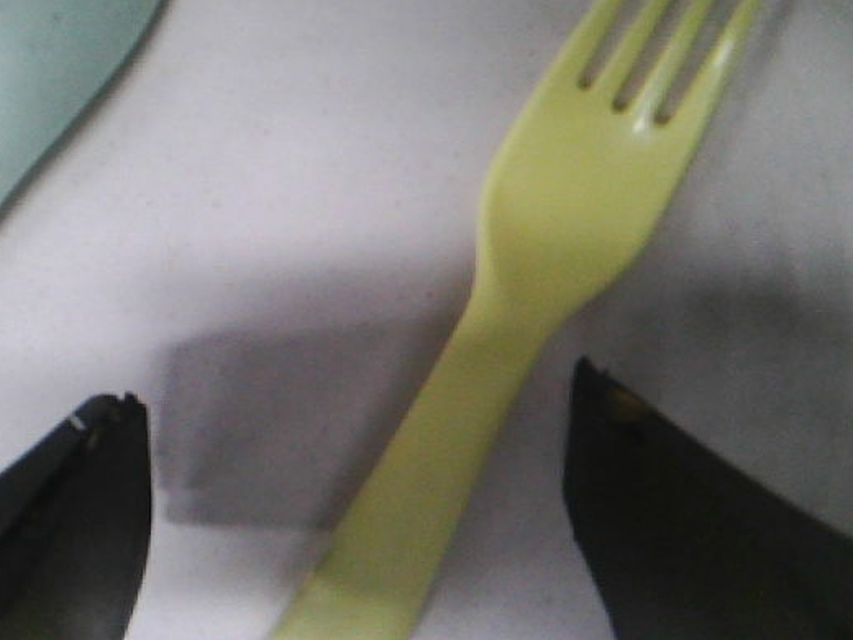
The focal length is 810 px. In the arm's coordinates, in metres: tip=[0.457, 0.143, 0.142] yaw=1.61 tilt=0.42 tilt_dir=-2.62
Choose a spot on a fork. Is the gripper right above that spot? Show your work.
Fork: at (589, 168)
Where the gripper would land: (376, 424)
Error right in the image ≈ 0.034 m
Error up in the image ≈ 0.040 m
Image right, in the arm's axes = (cos(yaw), sin(yaw)) = (cos(1.61), sin(1.61)) = (-0.039, 0.999)
Image up, in the arm's axes = (-sin(yaw), cos(yaw)) = (-0.999, -0.039)
Move = error right × image right + error up × image up = 0.034 × (-0.039, 0.999) + 0.040 × (-0.999, -0.039) = (-0.041, 0.032) m
New position = tip + move = (0.457, 0.143) + (-0.041, 0.032) = (0.416, 0.175) m
Distance to move = √((-0.041)² + 0.032²) = 0.052 m
Lined up (within 0.02 m)? 0.052 ≥ 0.02, so no
